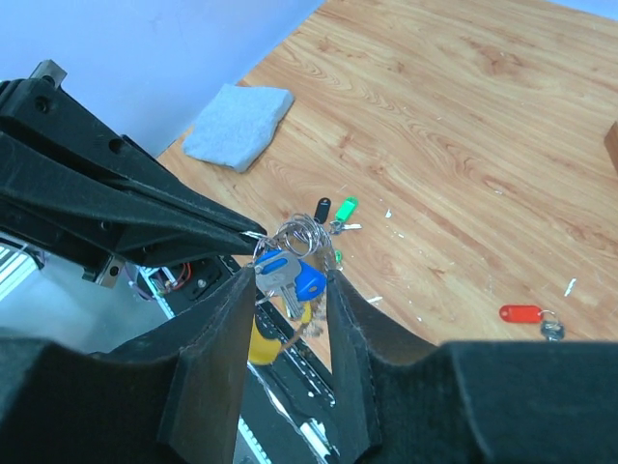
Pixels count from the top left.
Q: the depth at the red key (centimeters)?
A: 47.0
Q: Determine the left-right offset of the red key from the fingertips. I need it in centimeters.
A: right 26.6
